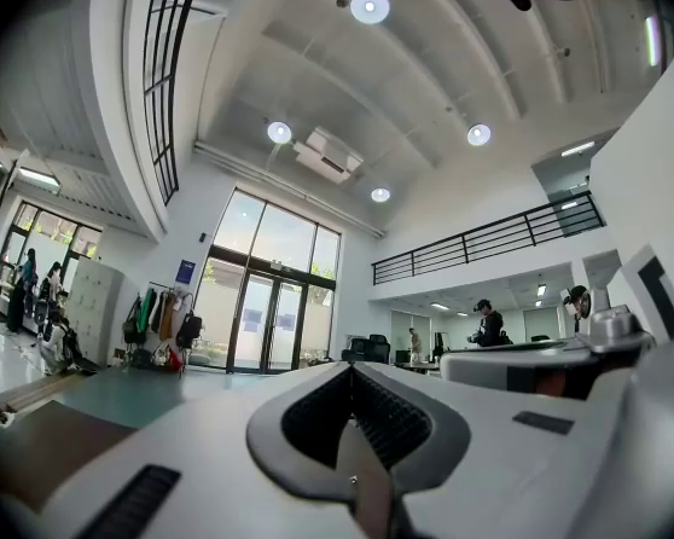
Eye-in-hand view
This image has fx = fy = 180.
Pixel (243, 198) lies at roughly 465 cm from the camera.
The distance separating pixel (480, 191) and pixel (243, 198) is roughly 642 cm.
In camera coordinates, pixel (238, 185) has a depth of 446 cm.
The distance from the camera to pixel (480, 191) is 382 cm.
The z-distance from the camera to pixel (263, 270) is 461 cm.
